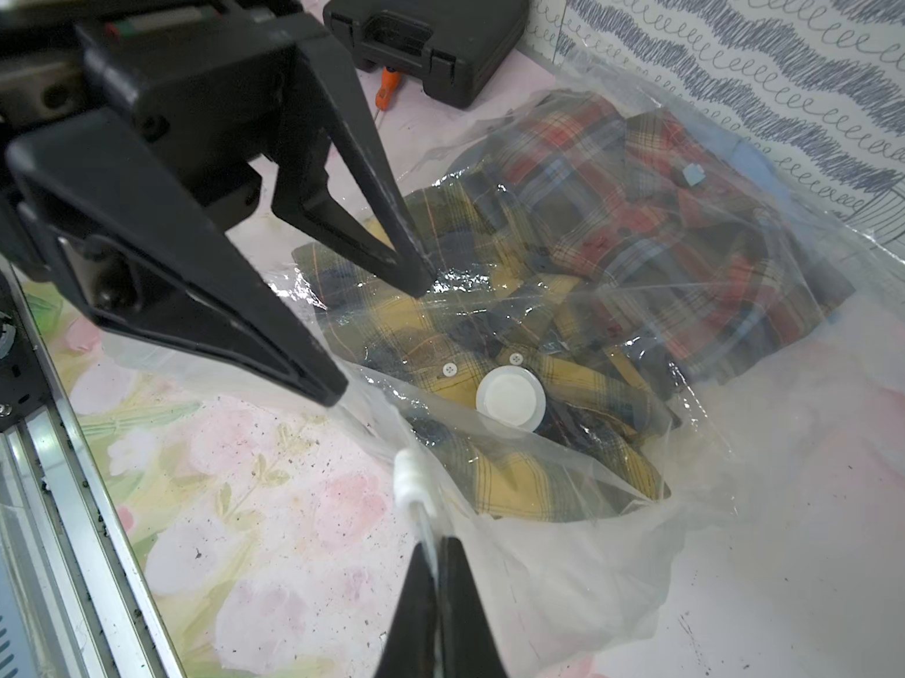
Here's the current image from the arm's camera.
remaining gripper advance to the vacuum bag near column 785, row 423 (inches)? 9.3
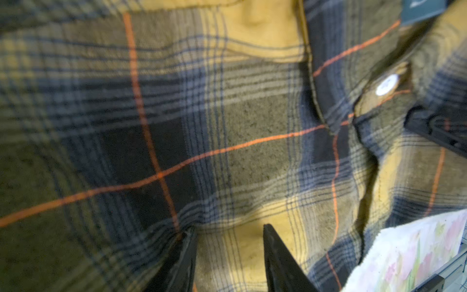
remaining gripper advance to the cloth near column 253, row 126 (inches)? 0.9
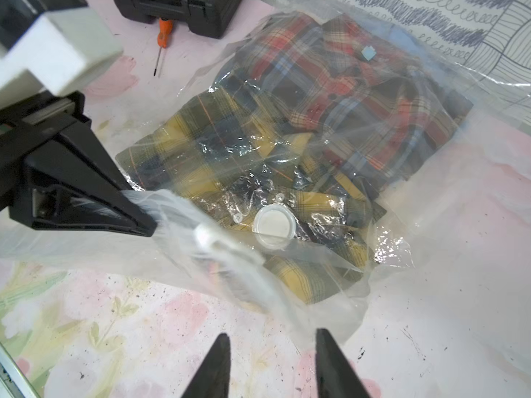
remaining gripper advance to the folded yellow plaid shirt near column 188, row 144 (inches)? 12.0
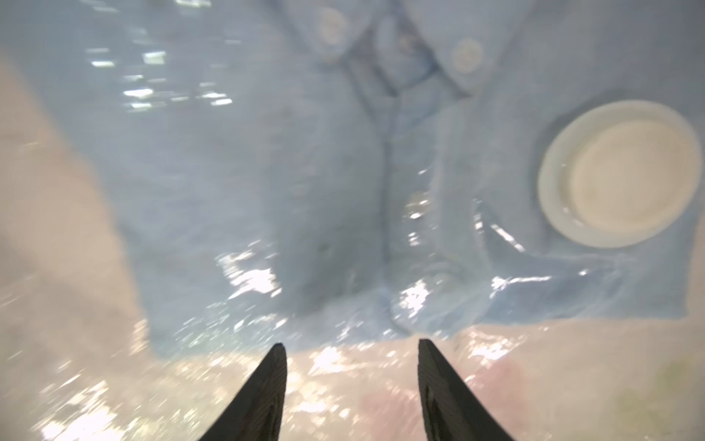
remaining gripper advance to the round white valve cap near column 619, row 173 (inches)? 2.3
